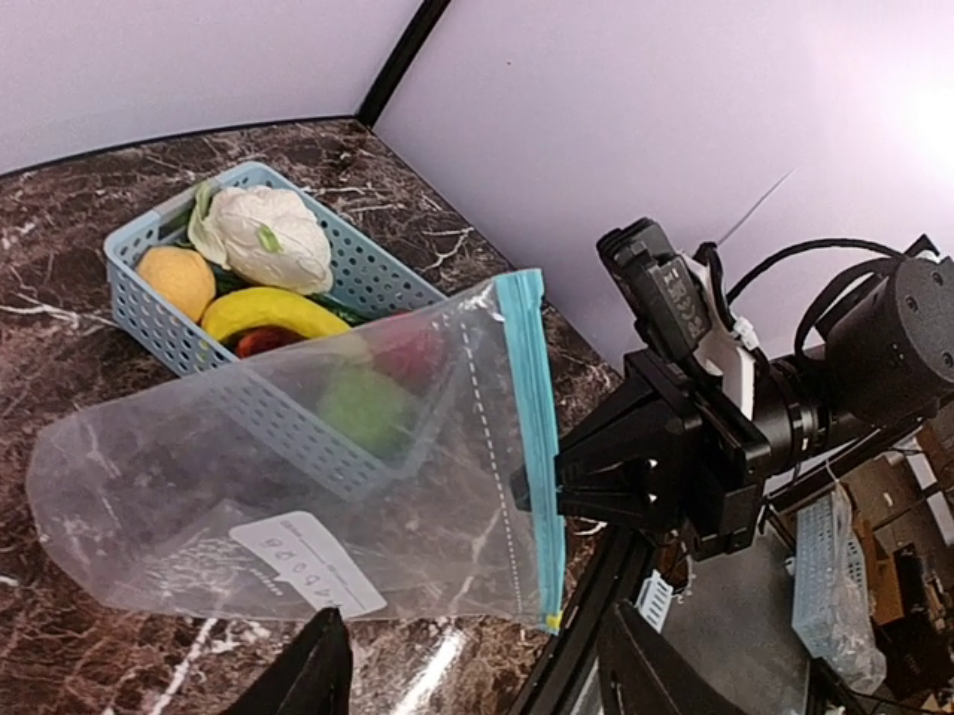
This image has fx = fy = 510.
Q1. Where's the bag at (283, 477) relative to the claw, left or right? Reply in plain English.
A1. Left, as far as I can tell.

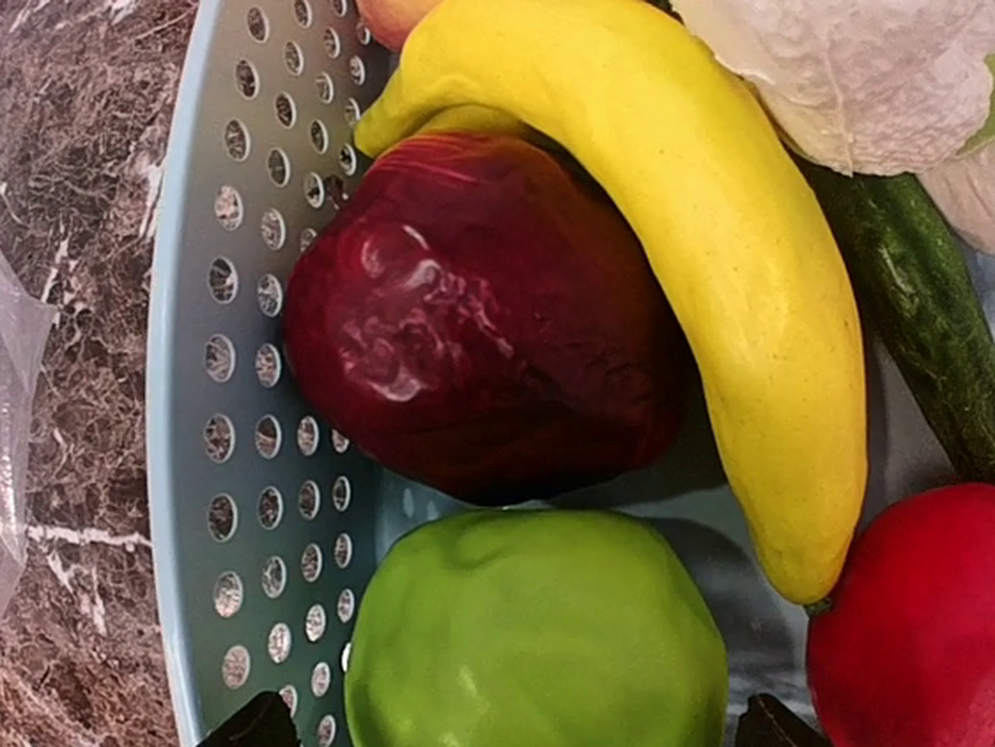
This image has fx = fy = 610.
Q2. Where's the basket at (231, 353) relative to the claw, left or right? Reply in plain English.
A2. Left, as far as I can tell.

